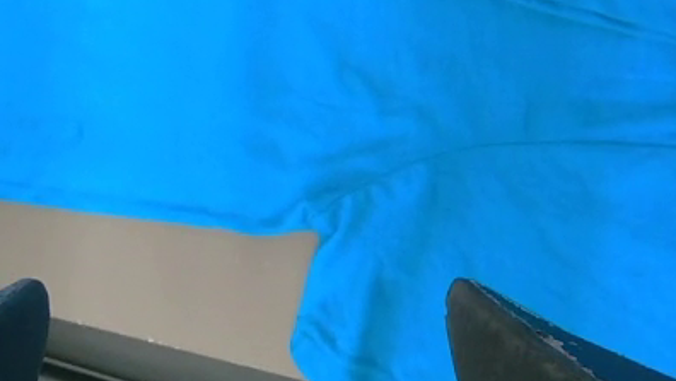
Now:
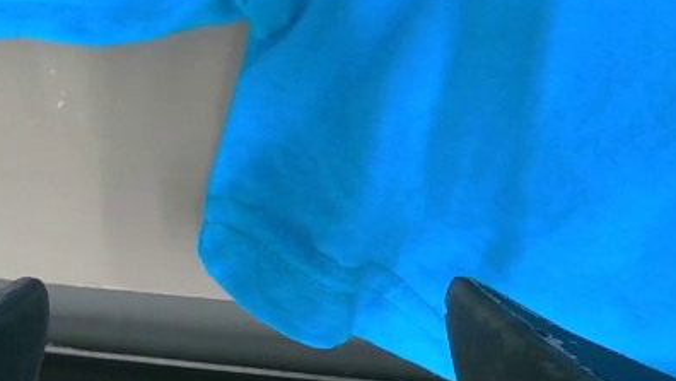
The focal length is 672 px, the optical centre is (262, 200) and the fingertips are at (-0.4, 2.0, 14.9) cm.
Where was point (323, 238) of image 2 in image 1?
[340, 339]
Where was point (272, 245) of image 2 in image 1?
[318, 340]
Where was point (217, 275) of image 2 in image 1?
[292, 355]
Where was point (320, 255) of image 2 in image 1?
[338, 348]
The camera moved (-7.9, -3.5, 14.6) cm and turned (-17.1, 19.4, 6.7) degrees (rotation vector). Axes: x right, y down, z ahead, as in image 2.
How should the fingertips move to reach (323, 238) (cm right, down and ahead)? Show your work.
Match in image 1: (340, 339)
Lens distortion: small
With the camera's turn undone = (340, 339) rotated by (17.1, -19.4, -6.7) degrees = (113, 139)
Parallax in x = 113 − 323 = -210 px
Pixels from centre = 113 − 262 = -149 px
Depth = (focal length × move right − pixels from centre × move ahead) / parallax = (672 × (-7.9) − (-149) × 14.6) / (-210) = (-5308.8 − (-2175.4)) / (-210) = -3133.4 / (-210) = 14.9 cm
Right of the camera = (x − centre x) × depth / focal length = (323 − 262) × 14.9 / 672 = 1.4 cm
Down from the camera = (y − centre y) × depth / focal length = (238 − 200) × 14.9 / 672 = 0.8 cm
From the fingertips = (right, down, depth) − fingertips = (1.4, 0.8, 14.9) − (-0.4, 2.0, 14.9) = (1.8, -1.2, 0.0) cm
Would the fingertips close on that exact spot? maybe
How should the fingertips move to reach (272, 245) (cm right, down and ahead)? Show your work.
Match in image 1: (318, 340)
Lens distortion: small
With the camera's turn undone = (318, 340) rotated by (17.1, -19.4, -6.7) degrees = (91, 143)
Parallax in x = 91 − 272 = -181 px
Pixels from centre = 91 − 262 = -171 px
Depth = (focal length × move right − pixels from centre × move ahead) / parallax = (672 × (-7.9) − (-171) × 14.6) / (-181) = (-5308.8 − (-2496.6)) / (-181) = -2812.2 / (-181) = 15.5 cm
Right of the camera = (x − centre x) × depth / focal length = (272 − 262) × 15.5 / 672 = 0.2 cm
Down from the camera = (y − centre y) × depth / focal length = (245 − 200) × 15.5 / 672 = 1.0 cm
From the fingertips = (right, down, depth) − fingertips = (0.2, 1.0, 15.5) − (-0.4, 2.0, 14.9) = (0.6, -1.0, 0.6) cm
Would the fingertips close on that exact spot? maybe
